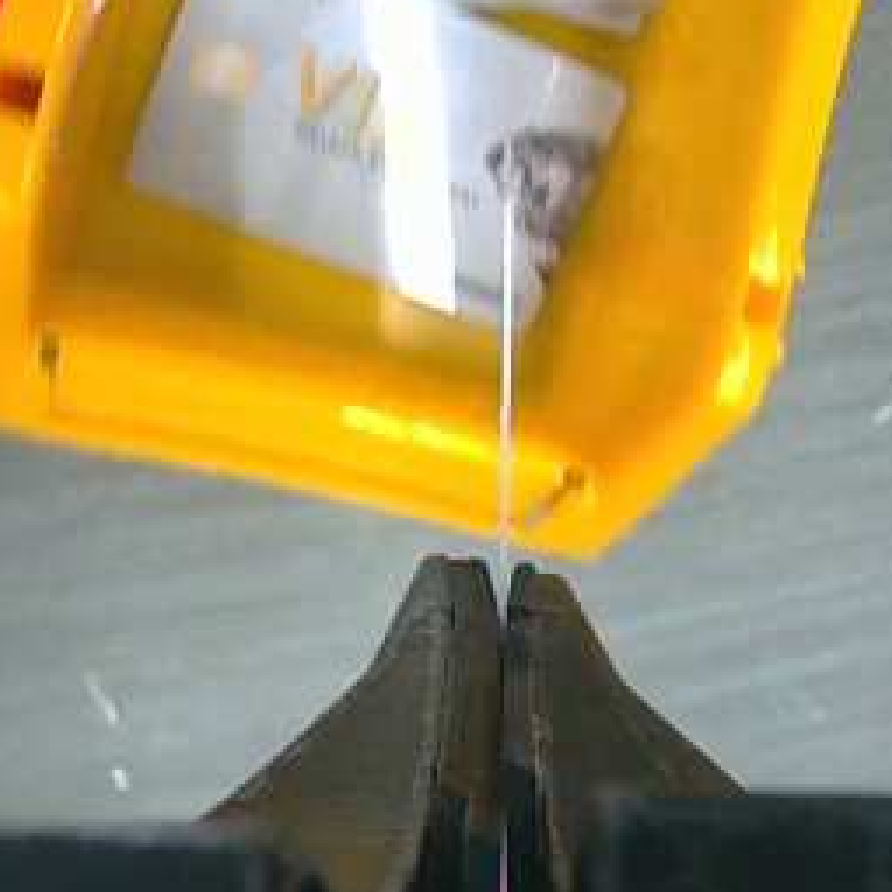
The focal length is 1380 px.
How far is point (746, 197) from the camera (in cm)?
21.5
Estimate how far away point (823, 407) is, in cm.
30.5
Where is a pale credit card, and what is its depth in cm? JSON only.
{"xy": [341, 117], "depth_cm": 26.1}
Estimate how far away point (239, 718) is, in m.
0.289
